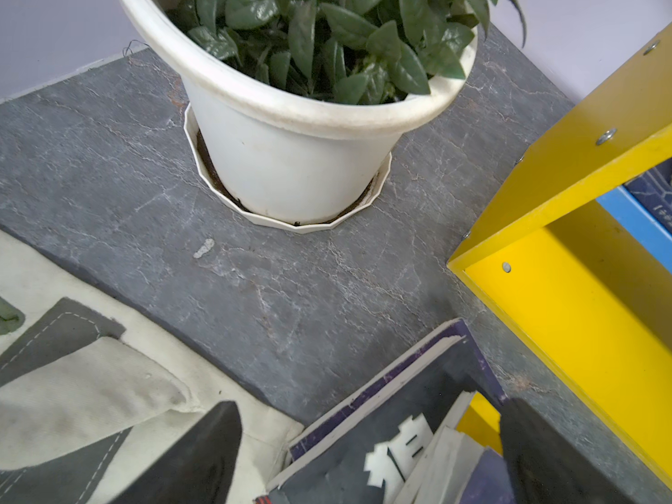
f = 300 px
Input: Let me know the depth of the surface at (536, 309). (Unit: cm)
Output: 26.1
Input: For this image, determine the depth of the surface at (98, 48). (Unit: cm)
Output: 26.8
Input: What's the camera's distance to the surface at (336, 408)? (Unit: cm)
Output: 20.8
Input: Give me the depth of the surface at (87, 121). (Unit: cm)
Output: 24.5
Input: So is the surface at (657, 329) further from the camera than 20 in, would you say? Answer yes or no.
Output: no
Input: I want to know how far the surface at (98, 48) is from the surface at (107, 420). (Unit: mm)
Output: 270
